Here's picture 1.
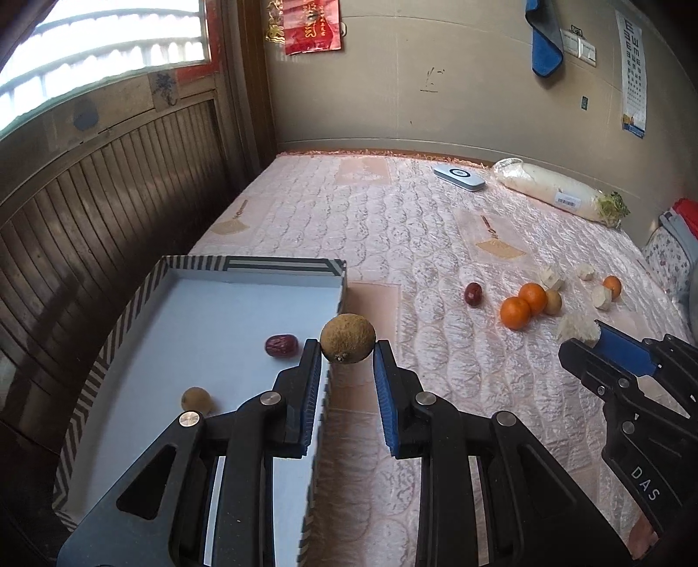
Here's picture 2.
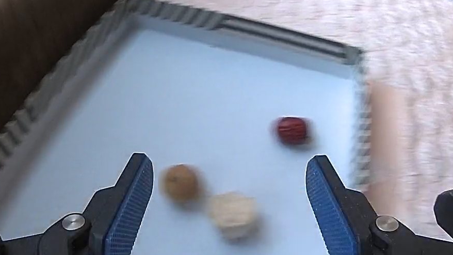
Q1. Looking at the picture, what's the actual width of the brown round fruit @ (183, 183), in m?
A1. 0.025

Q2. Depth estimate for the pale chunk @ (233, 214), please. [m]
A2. 0.167

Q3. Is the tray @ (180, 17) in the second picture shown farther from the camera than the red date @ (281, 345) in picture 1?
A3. yep

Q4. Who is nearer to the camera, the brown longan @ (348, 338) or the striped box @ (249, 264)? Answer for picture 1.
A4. brown longan

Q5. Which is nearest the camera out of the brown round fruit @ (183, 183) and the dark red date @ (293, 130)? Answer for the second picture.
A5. brown round fruit

